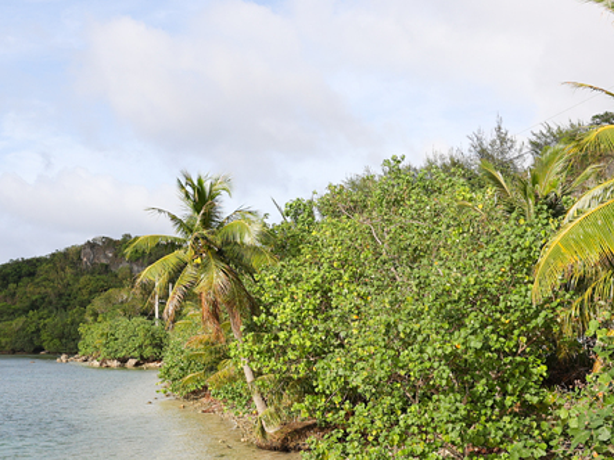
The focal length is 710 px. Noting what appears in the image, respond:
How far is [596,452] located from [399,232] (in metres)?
11.0

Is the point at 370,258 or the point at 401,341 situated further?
the point at 370,258

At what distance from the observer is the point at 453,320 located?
1152cm

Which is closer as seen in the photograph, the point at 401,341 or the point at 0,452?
the point at 401,341

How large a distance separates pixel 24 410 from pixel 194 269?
18581 mm

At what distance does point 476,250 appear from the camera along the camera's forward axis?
553 inches

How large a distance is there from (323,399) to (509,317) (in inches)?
189

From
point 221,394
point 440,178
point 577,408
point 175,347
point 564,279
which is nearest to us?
point 577,408

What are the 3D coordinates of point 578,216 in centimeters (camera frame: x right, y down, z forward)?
(415, -16, 1159)

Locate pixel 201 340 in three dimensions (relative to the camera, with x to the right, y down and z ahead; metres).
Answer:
(-3.89, 4.05, 25.60)

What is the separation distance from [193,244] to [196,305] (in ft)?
24.4

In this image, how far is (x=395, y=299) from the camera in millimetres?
12354

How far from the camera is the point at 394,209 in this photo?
18704 mm

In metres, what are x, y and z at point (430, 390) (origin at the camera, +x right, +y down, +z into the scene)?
(2.08, 2.76, 12.28)

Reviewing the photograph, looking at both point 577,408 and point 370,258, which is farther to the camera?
point 370,258

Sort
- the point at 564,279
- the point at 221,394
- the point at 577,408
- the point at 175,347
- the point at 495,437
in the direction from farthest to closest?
the point at 175,347 → the point at 221,394 → the point at 564,279 → the point at 495,437 → the point at 577,408

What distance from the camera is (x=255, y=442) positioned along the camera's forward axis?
21.3 meters

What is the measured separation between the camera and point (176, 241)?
860 inches

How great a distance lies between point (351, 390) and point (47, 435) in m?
14.2

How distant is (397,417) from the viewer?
1190cm

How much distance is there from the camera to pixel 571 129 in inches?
1584

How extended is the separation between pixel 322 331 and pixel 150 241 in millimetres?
8108

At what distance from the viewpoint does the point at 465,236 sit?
14.1 m
